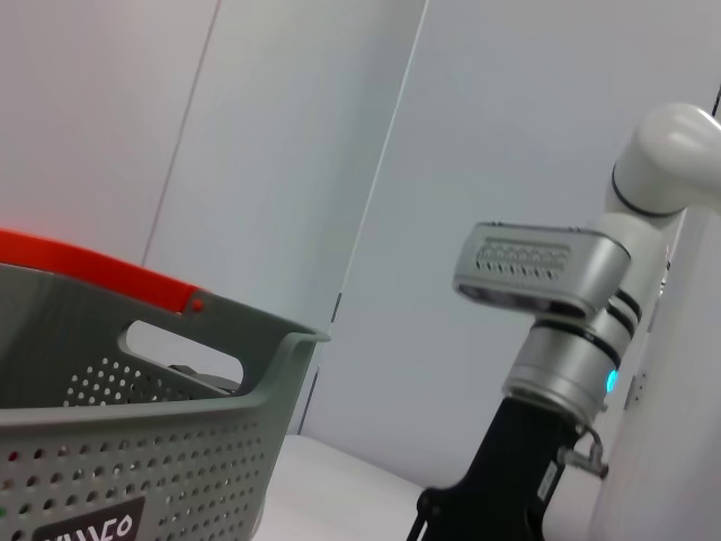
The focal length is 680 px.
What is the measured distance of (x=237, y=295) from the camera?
783 millimetres

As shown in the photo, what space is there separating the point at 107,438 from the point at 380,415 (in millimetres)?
697

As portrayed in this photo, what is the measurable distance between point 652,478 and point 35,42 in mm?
779

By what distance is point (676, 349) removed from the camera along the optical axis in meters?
0.826

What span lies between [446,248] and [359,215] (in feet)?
0.468

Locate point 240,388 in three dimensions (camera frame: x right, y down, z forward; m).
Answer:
(-0.077, 0.078, 0.470)

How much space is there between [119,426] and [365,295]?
70.6cm

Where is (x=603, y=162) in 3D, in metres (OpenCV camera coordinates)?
(0.316, -0.142, 0.875)

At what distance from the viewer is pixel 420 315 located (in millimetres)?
941

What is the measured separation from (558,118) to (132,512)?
0.765 metres

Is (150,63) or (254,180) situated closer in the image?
(150,63)

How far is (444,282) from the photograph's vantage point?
933 millimetres

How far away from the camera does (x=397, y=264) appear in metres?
0.961

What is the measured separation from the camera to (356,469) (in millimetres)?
891

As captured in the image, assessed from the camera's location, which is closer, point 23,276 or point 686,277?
point 23,276

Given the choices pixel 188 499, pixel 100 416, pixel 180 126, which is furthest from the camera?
pixel 180 126

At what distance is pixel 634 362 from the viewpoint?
0.842 m

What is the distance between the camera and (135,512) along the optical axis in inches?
11.90

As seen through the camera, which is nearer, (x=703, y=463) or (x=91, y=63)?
(x=91, y=63)

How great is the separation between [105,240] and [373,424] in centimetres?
48.7

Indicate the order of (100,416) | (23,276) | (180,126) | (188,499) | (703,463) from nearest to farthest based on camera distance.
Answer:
(100,416) < (188,499) < (23,276) < (180,126) < (703,463)

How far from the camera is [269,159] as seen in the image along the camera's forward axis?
2.560 feet

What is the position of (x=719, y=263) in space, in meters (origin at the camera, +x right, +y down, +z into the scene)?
(0.433, -0.014, 0.821)
